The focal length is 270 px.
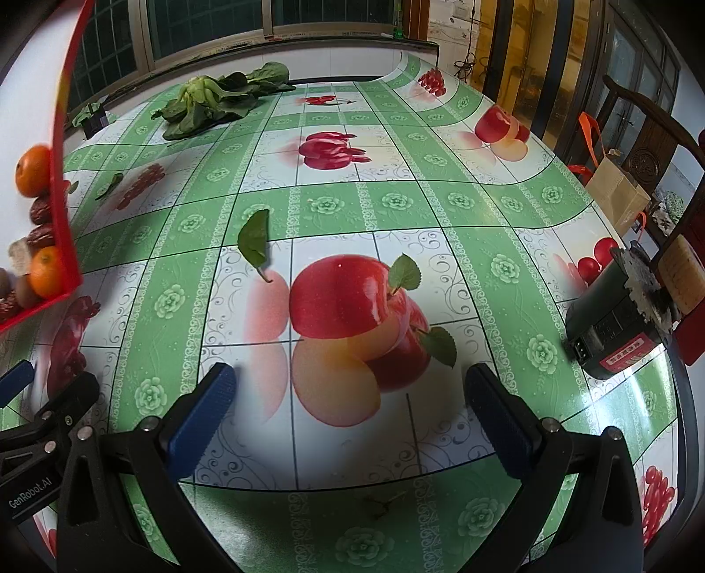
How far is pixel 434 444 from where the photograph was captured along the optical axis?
95 mm

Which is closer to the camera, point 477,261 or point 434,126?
point 477,261

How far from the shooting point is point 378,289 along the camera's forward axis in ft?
0.46

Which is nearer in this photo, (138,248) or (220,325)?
(220,325)

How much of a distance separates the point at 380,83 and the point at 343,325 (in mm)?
520

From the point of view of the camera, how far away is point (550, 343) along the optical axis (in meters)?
0.12

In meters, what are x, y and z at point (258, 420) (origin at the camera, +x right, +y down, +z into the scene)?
(-0.038, 0.054, 0.100)

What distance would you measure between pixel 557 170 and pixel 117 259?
1.244ft

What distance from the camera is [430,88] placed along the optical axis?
1.079 ft

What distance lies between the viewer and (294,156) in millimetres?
223

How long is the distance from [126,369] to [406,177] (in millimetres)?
235

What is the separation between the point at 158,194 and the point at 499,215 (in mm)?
297

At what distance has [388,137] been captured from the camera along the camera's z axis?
0.25 m

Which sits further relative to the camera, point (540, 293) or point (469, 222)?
point (469, 222)

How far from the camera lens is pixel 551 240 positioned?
0.545 ft

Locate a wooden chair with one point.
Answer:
[651,146]

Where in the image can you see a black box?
(617, 308)

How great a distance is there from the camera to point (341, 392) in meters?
0.11

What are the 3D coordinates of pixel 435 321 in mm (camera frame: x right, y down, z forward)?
(42, 15, 128)
